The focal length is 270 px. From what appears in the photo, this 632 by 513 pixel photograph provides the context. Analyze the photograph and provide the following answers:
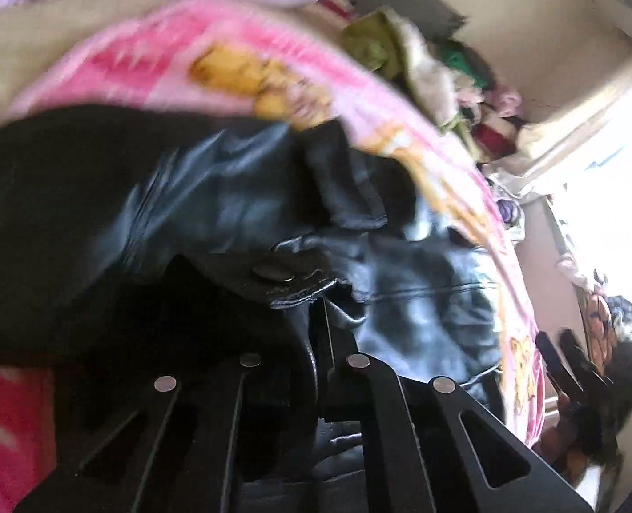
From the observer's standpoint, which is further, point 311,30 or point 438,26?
point 438,26

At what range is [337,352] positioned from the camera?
93 mm

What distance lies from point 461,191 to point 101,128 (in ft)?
2.119

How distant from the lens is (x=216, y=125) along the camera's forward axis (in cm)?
15.7

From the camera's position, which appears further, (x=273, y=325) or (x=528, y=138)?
(x=528, y=138)

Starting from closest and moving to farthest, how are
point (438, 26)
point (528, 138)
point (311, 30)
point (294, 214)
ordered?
1. point (294, 214)
2. point (311, 30)
3. point (438, 26)
4. point (528, 138)

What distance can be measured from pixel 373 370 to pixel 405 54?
89.4 centimetres

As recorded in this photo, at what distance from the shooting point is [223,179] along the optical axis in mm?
163

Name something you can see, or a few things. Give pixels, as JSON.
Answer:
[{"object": "window", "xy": [615, 145]}]

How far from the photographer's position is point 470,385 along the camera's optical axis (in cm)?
24.5

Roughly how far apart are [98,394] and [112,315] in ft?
0.128

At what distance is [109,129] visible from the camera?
0.115 m

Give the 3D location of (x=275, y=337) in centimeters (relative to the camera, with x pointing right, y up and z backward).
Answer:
(-1.5, -3.1, -10.0)

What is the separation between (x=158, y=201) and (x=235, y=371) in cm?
9.9

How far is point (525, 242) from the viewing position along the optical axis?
151.4 centimetres

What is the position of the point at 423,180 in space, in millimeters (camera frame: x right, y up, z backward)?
(183, 126, -428)

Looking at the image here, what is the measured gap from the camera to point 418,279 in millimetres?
241

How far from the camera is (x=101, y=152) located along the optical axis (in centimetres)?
10.7
